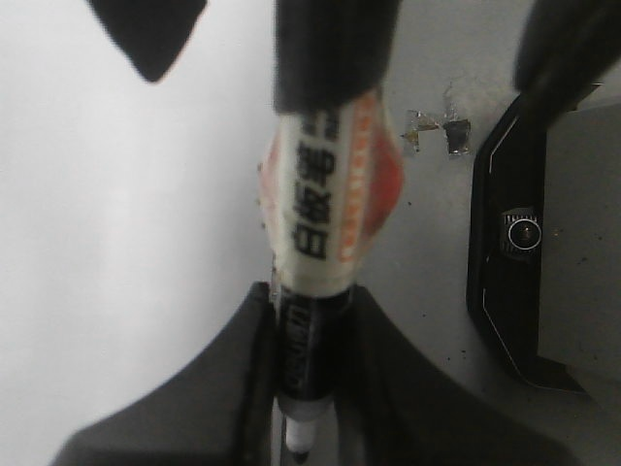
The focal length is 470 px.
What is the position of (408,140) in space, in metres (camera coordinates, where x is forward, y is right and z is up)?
(1.008, 0.205, 0.150)

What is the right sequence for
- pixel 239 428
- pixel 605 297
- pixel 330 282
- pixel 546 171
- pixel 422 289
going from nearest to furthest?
pixel 239 428
pixel 330 282
pixel 605 297
pixel 546 171
pixel 422 289

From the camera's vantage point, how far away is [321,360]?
0.105 m

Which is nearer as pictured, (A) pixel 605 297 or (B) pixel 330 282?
(B) pixel 330 282

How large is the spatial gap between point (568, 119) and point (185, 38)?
76.0 centimetres

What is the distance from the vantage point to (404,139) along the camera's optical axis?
1009mm

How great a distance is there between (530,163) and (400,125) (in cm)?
28.1

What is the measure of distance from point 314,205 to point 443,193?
949 millimetres

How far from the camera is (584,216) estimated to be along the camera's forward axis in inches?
25.65

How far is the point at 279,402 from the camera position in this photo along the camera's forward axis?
11.5 cm

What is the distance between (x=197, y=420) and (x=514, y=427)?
43 millimetres

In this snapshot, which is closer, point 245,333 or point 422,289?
point 245,333

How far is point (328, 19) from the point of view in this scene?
0.227 ft

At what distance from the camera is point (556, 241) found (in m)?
0.729

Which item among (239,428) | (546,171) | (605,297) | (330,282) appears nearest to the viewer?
(239,428)

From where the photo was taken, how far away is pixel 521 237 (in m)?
0.785

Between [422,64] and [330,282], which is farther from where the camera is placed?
[422,64]

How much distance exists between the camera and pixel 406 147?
100.8cm

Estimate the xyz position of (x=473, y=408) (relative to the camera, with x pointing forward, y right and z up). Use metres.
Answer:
(0.071, 0.024, -0.029)

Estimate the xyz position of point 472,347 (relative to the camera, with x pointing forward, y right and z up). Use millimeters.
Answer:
(978, 329, -277)

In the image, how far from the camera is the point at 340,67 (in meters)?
0.073

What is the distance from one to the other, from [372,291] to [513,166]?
0.381 metres

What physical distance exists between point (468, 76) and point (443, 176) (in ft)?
0.690
